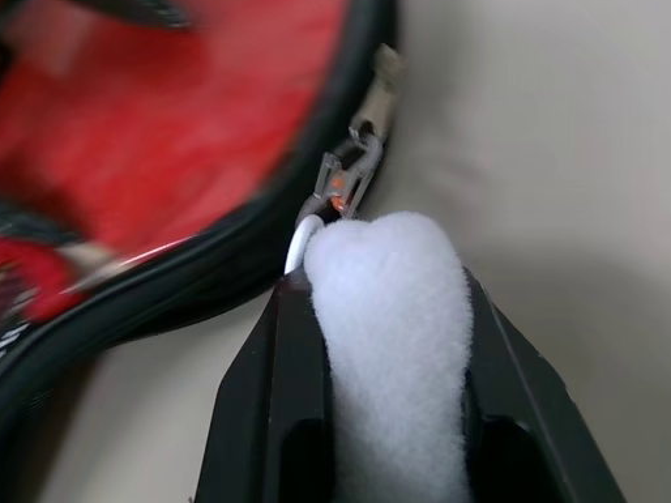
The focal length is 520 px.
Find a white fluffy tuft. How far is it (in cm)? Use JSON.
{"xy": [387, 277], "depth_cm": 6.9}
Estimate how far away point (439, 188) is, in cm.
14.1
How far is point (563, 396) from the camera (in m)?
0.06
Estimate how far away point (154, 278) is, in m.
0.12
